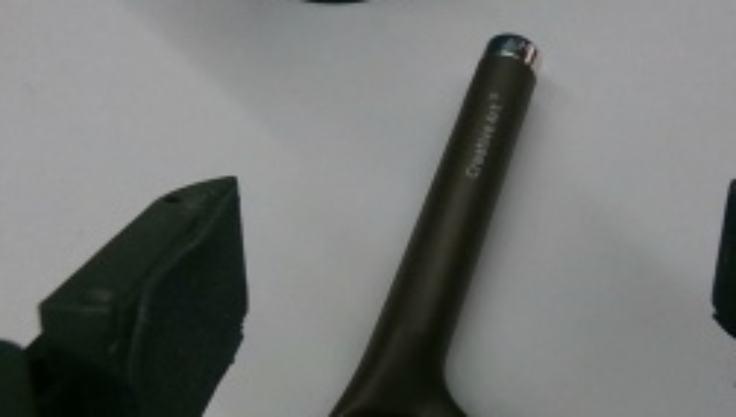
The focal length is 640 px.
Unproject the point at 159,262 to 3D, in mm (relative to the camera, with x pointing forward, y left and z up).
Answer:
(73, 23, -6)

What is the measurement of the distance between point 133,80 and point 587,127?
0.504ft

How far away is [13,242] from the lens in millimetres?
195

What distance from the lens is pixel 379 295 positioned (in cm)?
17.3

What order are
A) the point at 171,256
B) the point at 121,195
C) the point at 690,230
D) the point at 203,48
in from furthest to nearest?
1. the point at 203,48
2. the point at 121,195
3. the point at 690,230
4. the point at 171,256

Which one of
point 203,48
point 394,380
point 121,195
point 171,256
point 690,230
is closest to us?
point 171,256

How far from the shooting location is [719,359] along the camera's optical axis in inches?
6.02

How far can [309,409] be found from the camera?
160 mm

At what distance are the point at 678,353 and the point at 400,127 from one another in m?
0.103

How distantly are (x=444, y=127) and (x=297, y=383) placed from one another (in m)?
0.088

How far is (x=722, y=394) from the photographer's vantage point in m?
0.149

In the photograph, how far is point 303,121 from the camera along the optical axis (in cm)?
20.7

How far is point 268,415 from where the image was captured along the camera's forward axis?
0.160 meters

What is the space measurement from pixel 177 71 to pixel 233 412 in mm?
121

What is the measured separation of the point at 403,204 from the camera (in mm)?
187

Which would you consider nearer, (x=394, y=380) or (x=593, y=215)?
(x=394, y=380)

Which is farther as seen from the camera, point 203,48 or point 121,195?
point 203,48

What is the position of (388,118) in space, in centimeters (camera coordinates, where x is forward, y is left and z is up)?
(20.4, -0.7, 2.9)

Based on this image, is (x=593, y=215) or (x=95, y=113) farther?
(x=95, y=113)

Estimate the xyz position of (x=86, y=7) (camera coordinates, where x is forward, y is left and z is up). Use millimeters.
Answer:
(248, 106, 77)

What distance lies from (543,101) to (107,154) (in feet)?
0.461

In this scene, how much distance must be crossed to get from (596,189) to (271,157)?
0.326 ft

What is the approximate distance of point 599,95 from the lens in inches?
7.86
